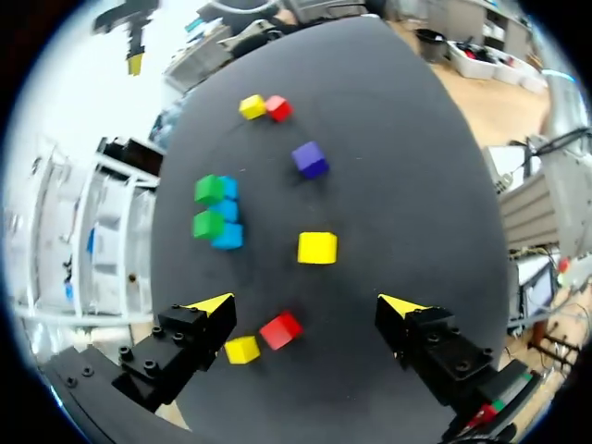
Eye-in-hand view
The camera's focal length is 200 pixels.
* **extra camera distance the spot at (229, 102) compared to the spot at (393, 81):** 14.3 cm
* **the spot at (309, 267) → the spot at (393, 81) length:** 31.0 cm
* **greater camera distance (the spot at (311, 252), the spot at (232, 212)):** the spot at (232, 212)
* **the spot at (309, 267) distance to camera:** 22.1 cm
